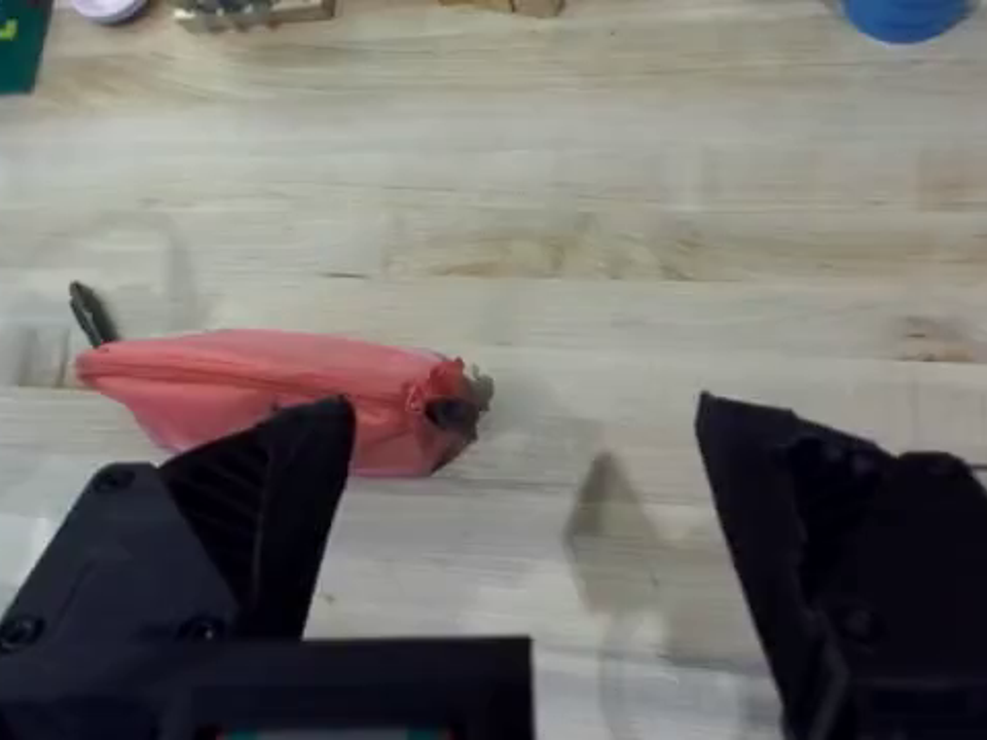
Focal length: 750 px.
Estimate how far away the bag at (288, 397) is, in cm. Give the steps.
True size ≈ 24.0 cm
Endpoints: (76, 358), (474, 433)
Size in the image = √((474 - 76)² + (433 - 358)²) = 405 px
Depth = focal length × true size / size in the image = 750 × 24.0 / 405 = 44.4 cm
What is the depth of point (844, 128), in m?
0.47
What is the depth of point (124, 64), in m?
0.60
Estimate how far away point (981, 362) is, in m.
0.42
